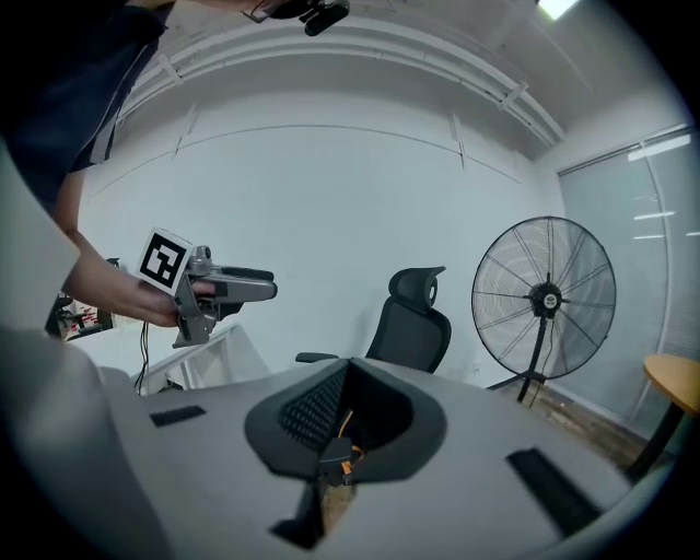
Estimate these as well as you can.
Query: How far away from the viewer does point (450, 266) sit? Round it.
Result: Point (450, 266) sits about 103 centimeters away.
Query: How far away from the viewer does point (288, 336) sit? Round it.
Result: Point (288, 336) sits about 95 centimeters away.
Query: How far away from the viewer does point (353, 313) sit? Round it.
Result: Point (353, 313) sits about 98 centimeters away.
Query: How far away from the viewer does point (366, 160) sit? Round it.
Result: Point (366, 160) sits about 95 centimeters away.
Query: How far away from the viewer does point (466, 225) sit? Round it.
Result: Point (466, 225) sits about 103 centimeters away.
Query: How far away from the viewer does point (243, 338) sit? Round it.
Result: Point (243, 338) sits about 92 centimeters away.
